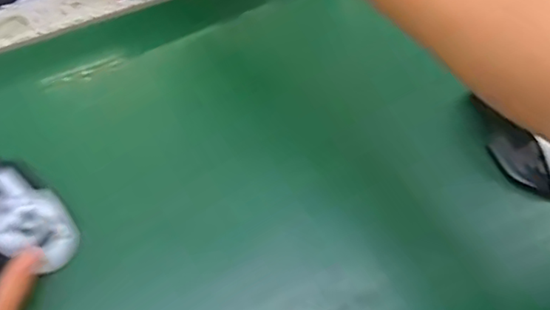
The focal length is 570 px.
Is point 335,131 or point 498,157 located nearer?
point 498,157

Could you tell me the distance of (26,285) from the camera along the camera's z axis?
384mm

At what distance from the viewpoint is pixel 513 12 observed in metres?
0.356

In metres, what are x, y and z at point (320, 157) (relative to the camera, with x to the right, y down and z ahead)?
(0.045, 0.002, 0.641)

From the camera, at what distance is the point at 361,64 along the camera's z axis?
0.607 meters

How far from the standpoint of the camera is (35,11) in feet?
1.720

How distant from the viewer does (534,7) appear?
35.6 cm

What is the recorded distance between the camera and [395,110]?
0.615 m

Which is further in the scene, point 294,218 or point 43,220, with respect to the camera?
point 294,218

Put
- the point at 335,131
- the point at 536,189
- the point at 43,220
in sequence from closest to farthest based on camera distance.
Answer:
1. the point at 43,220
2. the point at 536,189
3. the point at 335,131

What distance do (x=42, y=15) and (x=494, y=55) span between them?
39.5 cm

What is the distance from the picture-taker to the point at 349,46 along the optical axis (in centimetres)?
60.4

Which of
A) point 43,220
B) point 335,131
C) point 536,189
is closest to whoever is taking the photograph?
point 43,220

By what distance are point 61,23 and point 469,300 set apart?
0.486m

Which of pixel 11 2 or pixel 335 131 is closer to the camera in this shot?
pixel 11 2

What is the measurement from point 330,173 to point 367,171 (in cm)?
3.7

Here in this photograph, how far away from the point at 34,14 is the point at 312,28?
0.932ft

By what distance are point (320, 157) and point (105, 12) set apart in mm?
276

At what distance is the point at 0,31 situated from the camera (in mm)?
508

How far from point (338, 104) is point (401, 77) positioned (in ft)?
0.223

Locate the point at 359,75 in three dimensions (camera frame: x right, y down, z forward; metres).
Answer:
(0.083, -0.083, 0.612)

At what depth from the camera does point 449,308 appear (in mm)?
630

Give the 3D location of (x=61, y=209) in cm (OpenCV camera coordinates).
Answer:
(-16.3, 4.2, 42.0)
